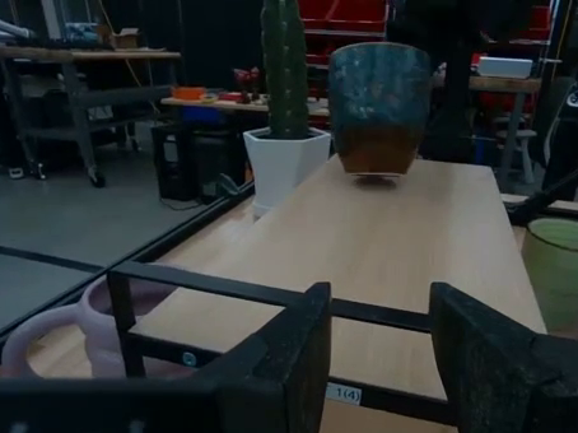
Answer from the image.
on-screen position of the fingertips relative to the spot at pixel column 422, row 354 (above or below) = above
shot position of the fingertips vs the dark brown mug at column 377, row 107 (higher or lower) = lower
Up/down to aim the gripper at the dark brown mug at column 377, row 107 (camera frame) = up
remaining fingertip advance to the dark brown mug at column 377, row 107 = 268 mm
